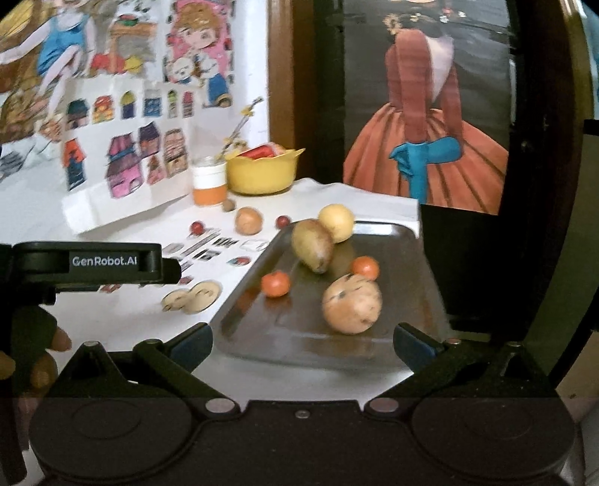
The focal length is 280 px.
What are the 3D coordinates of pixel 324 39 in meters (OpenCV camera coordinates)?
(0.075, -0.759, 0.753)

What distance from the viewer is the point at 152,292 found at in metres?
0.292

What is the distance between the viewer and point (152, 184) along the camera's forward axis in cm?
47.4

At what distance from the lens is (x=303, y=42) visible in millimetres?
676

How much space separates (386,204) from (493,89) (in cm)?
64.5

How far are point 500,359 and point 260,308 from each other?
23.1 centimetres

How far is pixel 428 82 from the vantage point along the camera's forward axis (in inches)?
28.47

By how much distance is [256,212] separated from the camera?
44.0cm

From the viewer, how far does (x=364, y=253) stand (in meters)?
0.374

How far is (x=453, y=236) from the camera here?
932mm

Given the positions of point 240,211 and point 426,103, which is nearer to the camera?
point 240,211

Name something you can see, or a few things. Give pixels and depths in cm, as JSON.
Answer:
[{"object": "oranges", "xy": [275, 283], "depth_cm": 28.3}]

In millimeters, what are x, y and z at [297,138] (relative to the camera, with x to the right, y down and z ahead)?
(-14, -353, 774)

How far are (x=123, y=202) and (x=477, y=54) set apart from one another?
109.9 cm

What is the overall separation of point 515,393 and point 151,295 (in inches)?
13.00

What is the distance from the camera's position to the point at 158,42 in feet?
1.254

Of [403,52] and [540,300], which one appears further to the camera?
[403,52]

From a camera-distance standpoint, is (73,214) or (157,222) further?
(157,222)
